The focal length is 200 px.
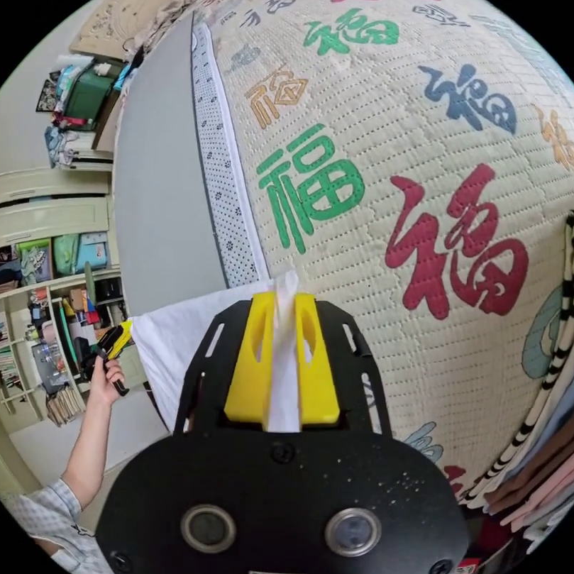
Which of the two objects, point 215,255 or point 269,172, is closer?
point 269,172

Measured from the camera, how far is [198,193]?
23.9 cm

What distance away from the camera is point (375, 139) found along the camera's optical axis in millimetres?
133

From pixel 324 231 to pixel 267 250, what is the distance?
0.066 metres

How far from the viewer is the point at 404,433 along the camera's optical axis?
155 mm

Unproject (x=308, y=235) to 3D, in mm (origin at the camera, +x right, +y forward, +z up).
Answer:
(20, 183, 48)

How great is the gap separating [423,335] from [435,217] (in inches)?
3.71

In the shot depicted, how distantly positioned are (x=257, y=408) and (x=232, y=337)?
3.5 centimetres

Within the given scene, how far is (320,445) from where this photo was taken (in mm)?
44

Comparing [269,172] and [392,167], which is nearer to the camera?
[392,167]

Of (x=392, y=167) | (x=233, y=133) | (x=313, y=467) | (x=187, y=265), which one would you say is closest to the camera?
(x=313, y=467)

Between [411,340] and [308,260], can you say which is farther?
[308,260]

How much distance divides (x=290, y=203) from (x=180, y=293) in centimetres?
21.9

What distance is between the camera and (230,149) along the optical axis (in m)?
0.211

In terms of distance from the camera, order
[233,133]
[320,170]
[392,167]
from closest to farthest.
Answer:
[392,167]
[320,170]
[233,133]

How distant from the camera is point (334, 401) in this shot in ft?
0.197

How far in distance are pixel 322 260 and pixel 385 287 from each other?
0.199ft

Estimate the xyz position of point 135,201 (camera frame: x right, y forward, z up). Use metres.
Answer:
(-0.337, 0.355, 0.199)

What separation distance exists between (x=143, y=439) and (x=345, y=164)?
3.540m

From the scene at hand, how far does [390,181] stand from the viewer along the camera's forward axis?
135 millimetres

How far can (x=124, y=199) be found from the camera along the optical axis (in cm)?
40.4

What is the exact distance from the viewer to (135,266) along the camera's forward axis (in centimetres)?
38.7

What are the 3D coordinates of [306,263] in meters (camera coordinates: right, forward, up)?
(0.019, 0.188, 0.022)
